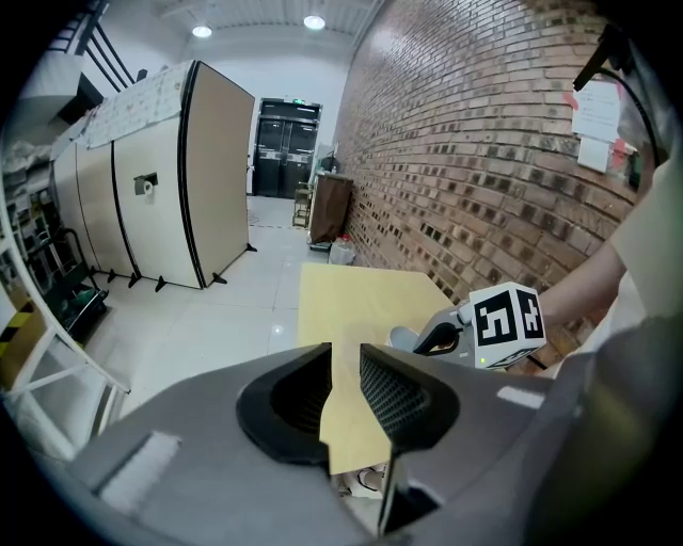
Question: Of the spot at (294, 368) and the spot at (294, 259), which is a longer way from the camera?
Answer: the spot at (294, 259)

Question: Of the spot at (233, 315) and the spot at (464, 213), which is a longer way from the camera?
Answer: the spot at (233, 315)

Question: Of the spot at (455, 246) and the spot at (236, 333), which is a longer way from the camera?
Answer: the spot at (236, 333)

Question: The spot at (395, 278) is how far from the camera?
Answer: approximately 666 millimetres

